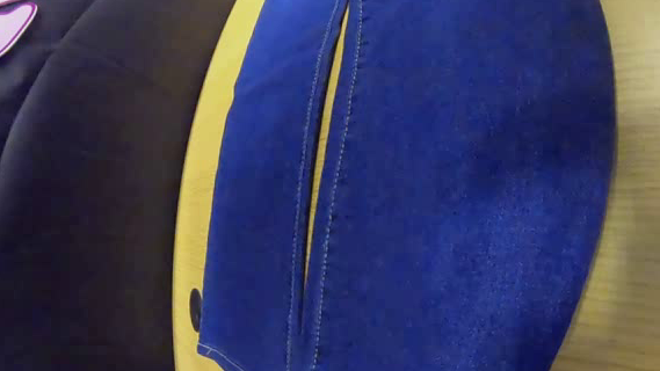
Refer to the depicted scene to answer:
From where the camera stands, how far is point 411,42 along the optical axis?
0.176 meters

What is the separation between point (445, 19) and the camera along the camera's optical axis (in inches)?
6.35

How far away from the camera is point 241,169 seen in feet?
1.016

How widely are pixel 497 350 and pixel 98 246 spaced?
499 millimetres

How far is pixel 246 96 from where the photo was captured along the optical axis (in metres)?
0.344

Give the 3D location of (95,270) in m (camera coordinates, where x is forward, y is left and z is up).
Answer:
(0.423, 0.323, -0.106)

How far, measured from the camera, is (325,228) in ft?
0.630

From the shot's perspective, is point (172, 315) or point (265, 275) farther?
point (172, 315)

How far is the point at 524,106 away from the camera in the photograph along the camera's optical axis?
0.395 ft

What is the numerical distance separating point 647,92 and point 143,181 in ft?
1.844

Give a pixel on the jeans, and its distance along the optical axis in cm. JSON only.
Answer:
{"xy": [408, 193], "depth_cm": 15.5}

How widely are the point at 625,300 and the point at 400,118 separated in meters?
0.127

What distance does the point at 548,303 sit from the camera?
9.8 centimetres

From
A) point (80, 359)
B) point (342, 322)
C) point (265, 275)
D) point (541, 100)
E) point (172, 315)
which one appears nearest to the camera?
point (541, 100)

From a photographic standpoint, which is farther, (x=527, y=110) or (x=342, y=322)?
(x=342, y=322)

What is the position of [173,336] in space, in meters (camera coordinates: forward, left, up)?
(0.496, 0.253, -0.247)

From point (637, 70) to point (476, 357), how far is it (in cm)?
13.2

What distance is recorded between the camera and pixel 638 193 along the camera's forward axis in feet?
0.278
